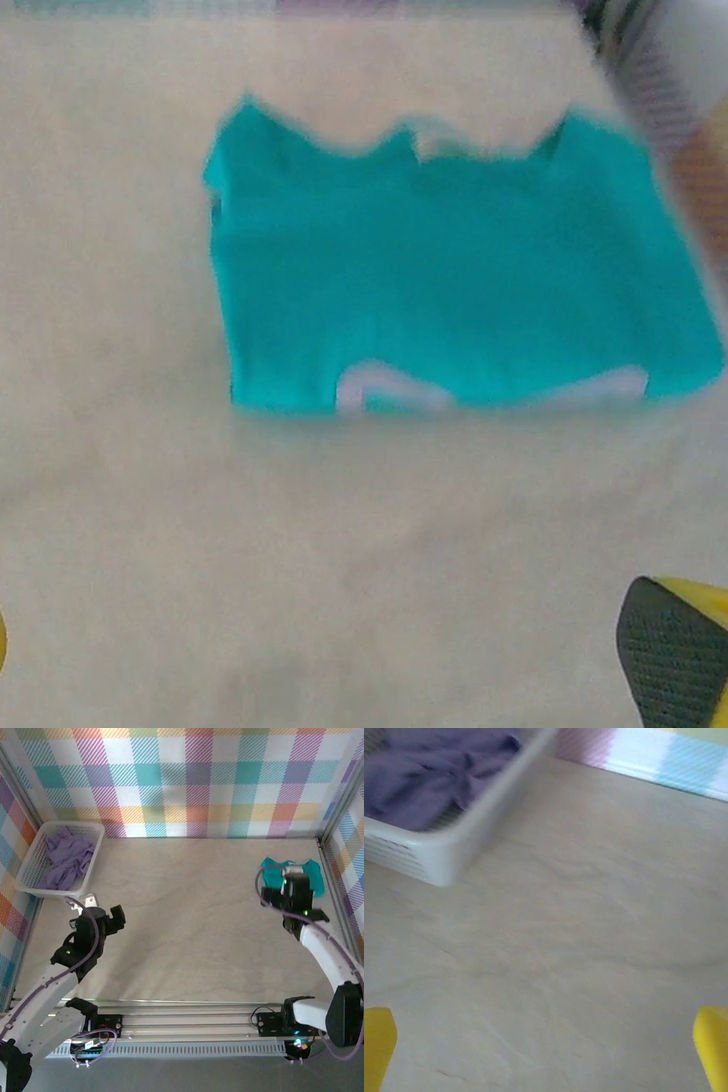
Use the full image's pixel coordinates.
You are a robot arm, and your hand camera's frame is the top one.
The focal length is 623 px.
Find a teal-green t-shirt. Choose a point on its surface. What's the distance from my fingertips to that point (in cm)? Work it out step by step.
Where the fingertips would meet: pixel (312, 615), depth ≈ 9.3 cm
Teal-green t-shirt: pixel (452, 301), depth ≈ 25.9 cm
Ahead = object depth - fingertip depth = 25.9 - 9.3 = 16.6 cm
Right of the fingertips ≈ 6.1 cm
Down from the fingertips ≈ -6.9 cm
Straight-line distance = sqrt(ahead^2 + right^2 + down^2) = sqrt(16.6^2 + 6.1^2 + (-6.9)^2) = 19.0 cm
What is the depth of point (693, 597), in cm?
8.0
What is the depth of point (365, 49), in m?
0.401
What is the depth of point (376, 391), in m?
0.259
